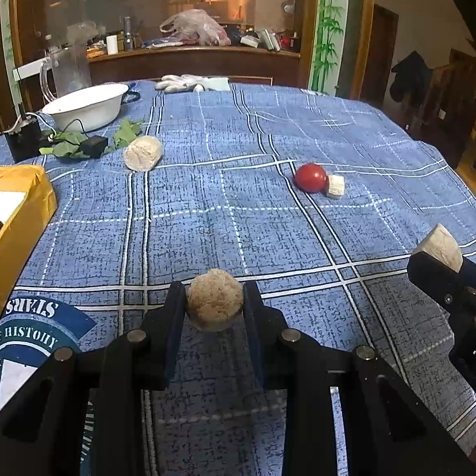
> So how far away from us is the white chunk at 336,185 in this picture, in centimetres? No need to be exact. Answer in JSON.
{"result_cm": 21}
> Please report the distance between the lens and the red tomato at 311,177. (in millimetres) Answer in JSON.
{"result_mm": 216}
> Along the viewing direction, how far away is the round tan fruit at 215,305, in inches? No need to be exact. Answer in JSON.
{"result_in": 4}
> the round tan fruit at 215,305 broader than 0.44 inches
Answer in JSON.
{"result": true}
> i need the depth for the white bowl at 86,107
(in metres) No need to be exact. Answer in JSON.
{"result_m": 0.28}
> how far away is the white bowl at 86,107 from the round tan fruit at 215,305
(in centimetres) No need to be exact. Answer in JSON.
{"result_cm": 31}
